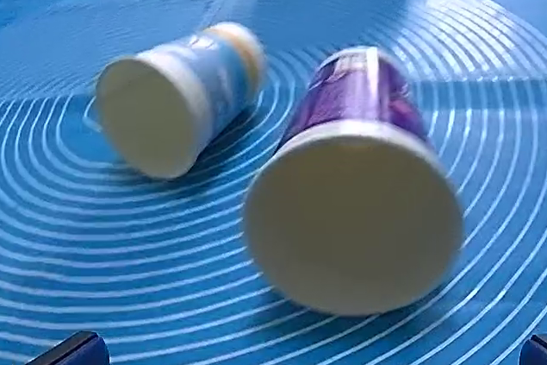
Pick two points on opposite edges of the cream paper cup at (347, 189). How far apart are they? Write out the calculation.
Real size ≈ 7.5 cm
Endpoints: (245, 235), (432, 151)
Apparent size = √((432 − 245)² + (235 − 151)²) = 205 px
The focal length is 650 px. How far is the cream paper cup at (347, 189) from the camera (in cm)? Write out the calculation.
Distance from the camera = focal length × real size / apparent size = 650 × 7.5 / 205 = 23.8 cm
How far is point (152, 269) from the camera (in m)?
0.286
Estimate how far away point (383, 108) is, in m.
0.242
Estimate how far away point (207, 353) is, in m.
0.244
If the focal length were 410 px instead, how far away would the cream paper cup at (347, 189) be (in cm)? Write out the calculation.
Distance from the camera = focal length × real size / apparent size = 410 × 7.5 / 205 = 15.0 cm
